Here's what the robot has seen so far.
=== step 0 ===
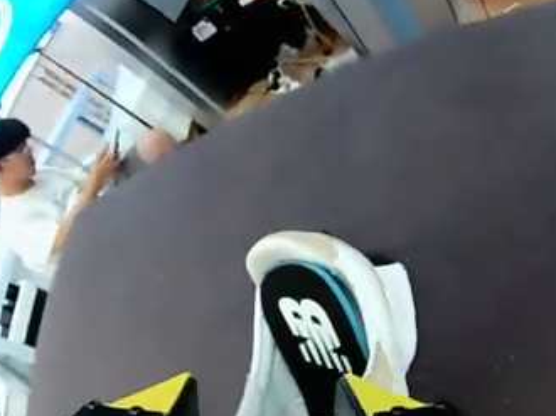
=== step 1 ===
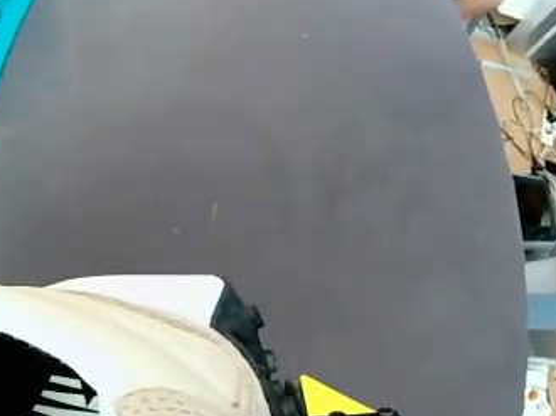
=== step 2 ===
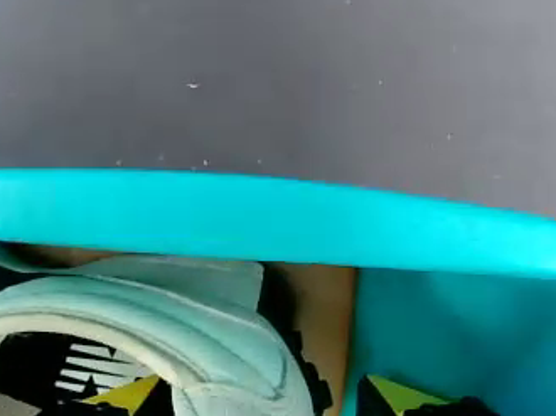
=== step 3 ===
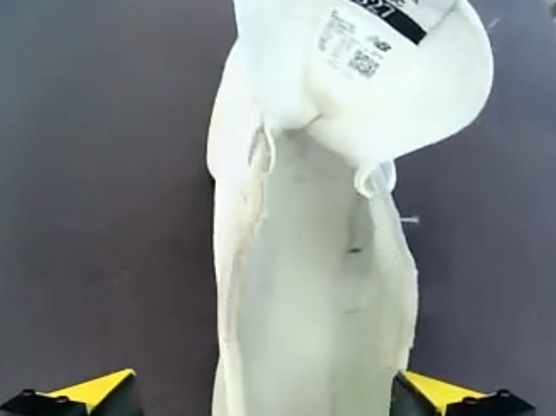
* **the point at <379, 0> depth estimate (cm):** 8.9
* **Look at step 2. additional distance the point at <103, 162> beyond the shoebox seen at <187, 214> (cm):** 12.9
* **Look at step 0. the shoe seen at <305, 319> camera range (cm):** 20.2
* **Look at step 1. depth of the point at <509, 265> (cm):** 34.3
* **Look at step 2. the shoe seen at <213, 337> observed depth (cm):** 8.0
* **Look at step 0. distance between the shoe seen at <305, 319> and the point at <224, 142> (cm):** 38.2
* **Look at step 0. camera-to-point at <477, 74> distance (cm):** 30.8
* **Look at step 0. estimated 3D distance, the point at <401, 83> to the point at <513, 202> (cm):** 19.5
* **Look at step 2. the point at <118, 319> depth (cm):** 7.1
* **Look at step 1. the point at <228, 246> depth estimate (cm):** 31.2
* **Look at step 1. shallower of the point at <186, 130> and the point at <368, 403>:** point at <368, 403>
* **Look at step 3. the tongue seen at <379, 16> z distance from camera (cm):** 9.3
